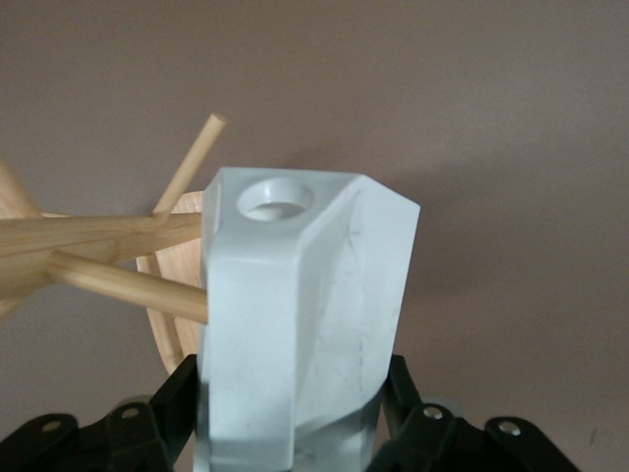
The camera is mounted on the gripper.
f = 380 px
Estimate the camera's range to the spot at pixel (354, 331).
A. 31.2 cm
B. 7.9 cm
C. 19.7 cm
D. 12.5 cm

D. 12.5 cm

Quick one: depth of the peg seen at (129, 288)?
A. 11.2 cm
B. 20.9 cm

A. 11.2 cm

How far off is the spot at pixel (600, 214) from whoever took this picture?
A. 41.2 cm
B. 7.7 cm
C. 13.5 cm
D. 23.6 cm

A. 41.2 cm

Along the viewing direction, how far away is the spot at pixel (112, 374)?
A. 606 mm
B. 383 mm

B. 383 mm

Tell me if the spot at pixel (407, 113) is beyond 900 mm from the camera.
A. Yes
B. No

B. No

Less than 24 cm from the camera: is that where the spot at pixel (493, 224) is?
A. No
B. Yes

A. No

